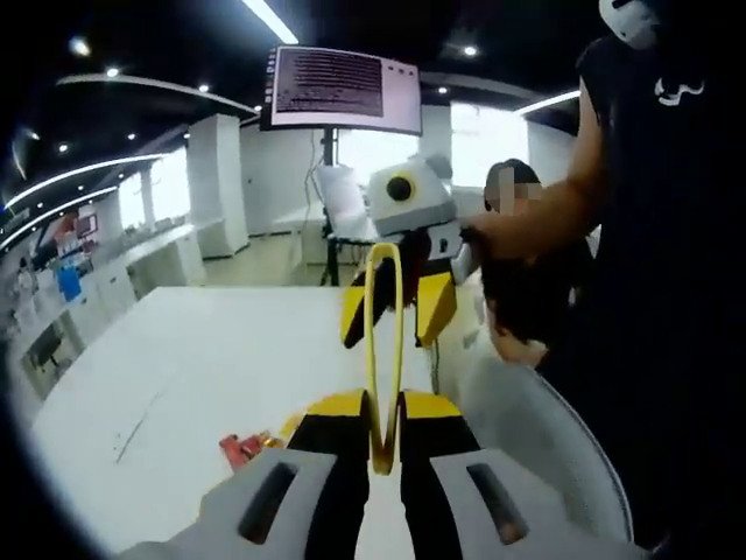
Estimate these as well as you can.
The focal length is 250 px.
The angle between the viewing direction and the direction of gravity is 66°.
